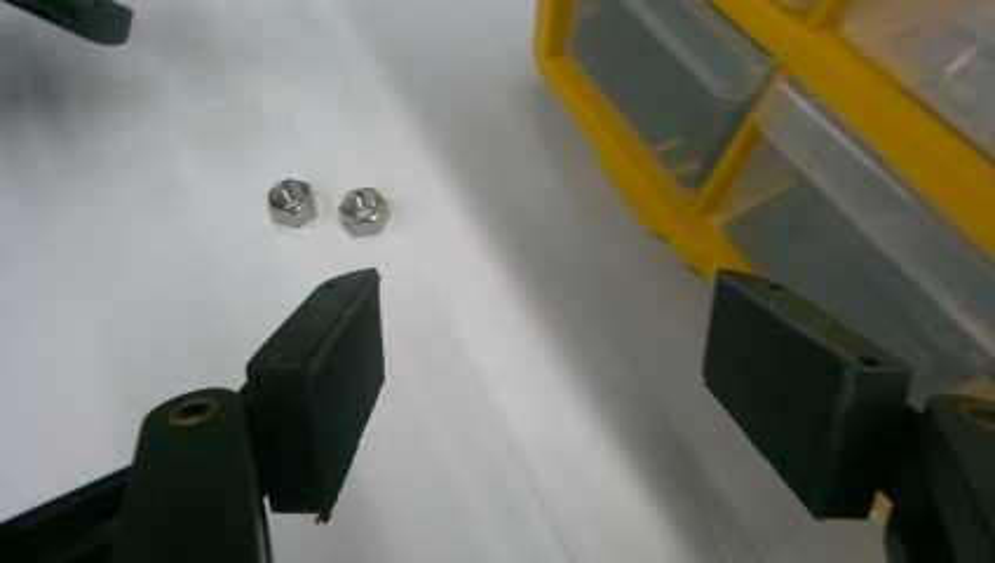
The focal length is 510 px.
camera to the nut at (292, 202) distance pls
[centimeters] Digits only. 26.2
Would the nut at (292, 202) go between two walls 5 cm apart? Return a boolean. true
